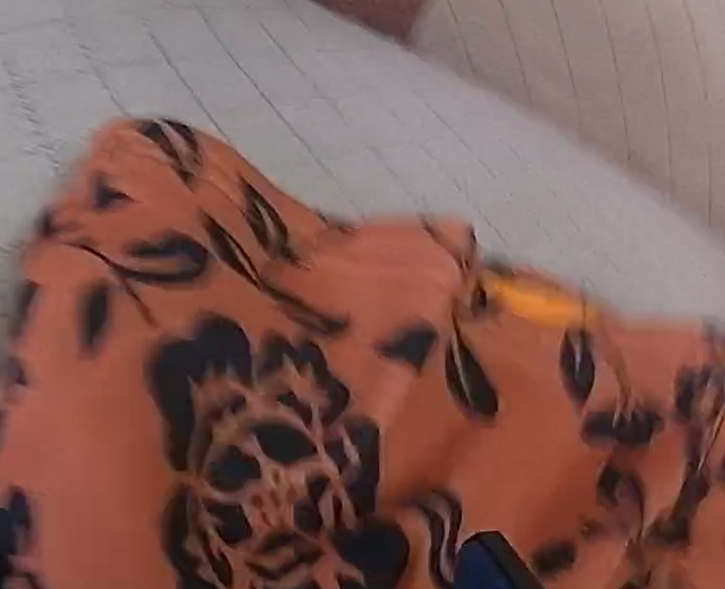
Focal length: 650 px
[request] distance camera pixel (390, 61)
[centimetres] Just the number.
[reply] 38.9
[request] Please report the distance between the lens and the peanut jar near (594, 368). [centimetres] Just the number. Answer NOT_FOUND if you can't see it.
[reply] NOT_FOUND
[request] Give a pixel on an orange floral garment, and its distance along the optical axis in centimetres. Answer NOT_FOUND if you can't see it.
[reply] (263, 480), 13.5 cm
